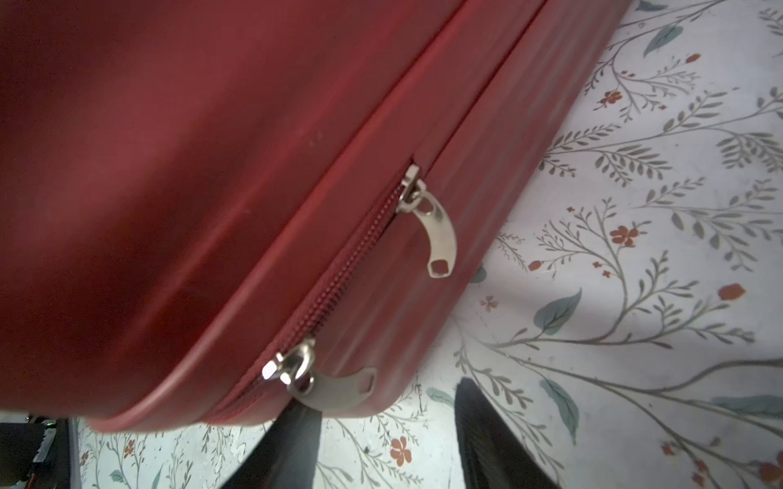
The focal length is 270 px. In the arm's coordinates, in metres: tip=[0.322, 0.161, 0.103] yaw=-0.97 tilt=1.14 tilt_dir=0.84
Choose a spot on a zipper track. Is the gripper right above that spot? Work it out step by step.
Zipper track: pixel (339, 283)
Where the gripper would land: (462, 418)
Offset right in the image ≈ 0.003 m
Offset up in the image ≈ 0.022 m
Image right, in the arm's axes = (cos(yaw), sin(yaw)) = (cos(-0.97), sin(-0.97)) = (0.565, -0.825)
Image up, in the arm's axes = (-sin(yaw), cos(yaw)) = (0.825, 0.565)
Move = offset right × image right + offset up × image up = 0.003 × (0.565, -0.825) + 0.022 × (0.825, 0.565) = (0.020, 0.010) m
Goal = tip + move = (0.322, 0.161) + (0.020, 0.010) = (0.342, 0.171) m
Length of the move = √(0.020² + 0.010²) = 0.022 m
Lined up (within 0.02 m)? 0.022 ≥ 0.02, so no
